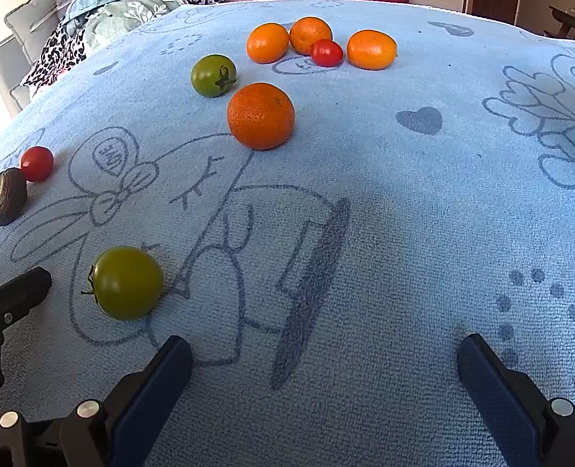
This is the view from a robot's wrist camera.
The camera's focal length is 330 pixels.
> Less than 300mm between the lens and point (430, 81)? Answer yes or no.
yes
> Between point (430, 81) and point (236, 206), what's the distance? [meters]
0.187
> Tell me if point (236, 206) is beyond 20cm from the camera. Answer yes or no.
no
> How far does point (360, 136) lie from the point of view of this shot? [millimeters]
183
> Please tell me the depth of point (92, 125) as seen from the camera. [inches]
9.3
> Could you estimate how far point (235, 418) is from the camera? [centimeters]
9.7
